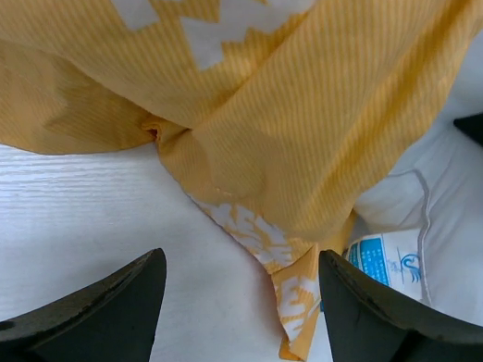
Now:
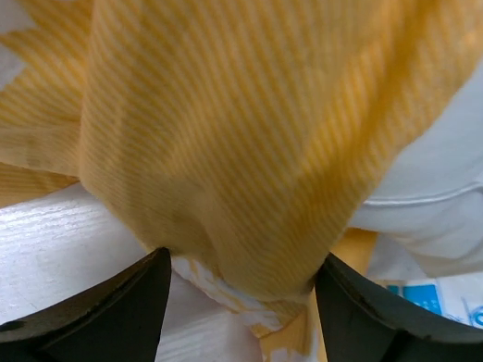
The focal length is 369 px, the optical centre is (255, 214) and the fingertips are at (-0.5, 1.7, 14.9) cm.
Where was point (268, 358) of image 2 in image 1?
[280, 287]
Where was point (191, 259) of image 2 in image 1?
[235, 204]
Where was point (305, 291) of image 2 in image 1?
[321, 233]
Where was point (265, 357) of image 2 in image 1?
[276, 287]
